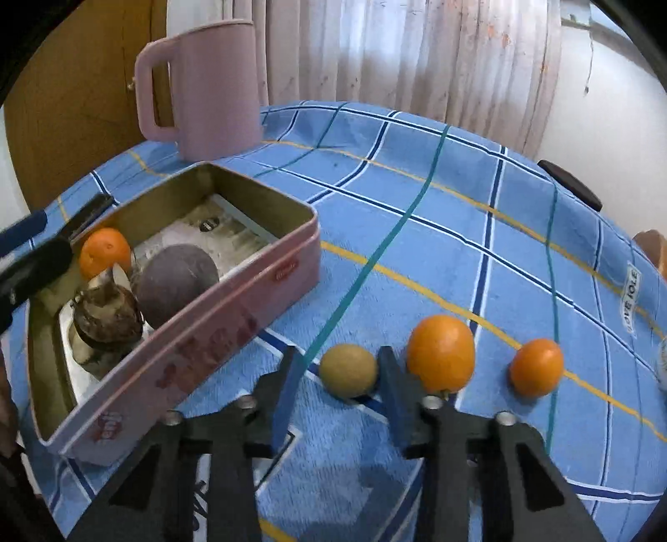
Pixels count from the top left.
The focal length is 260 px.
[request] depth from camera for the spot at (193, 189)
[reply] About 20cm.
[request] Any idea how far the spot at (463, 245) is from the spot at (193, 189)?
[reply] About 24cm.
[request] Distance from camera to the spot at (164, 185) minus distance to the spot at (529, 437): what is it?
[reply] About 12cm.
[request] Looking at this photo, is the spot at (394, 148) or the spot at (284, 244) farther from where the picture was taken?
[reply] The spot at (394, 148).
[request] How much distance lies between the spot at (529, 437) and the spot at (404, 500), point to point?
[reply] About 6cm.
